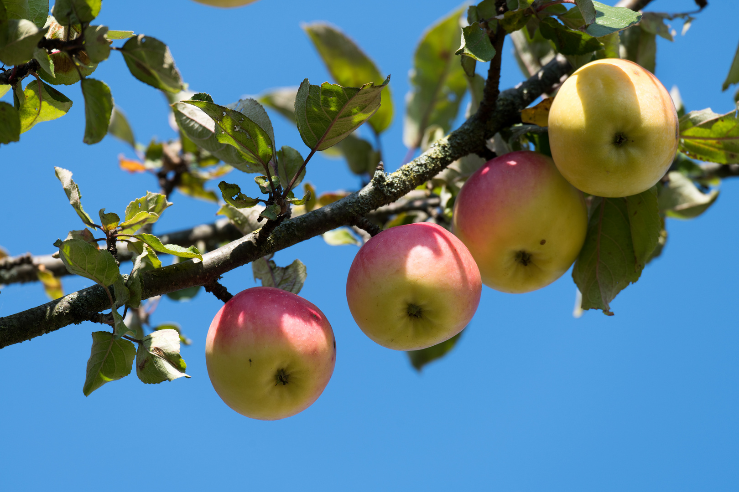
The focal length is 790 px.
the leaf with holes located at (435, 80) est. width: 1.5 inches
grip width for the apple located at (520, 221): 2.4 inches
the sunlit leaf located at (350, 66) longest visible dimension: 3.2 inches
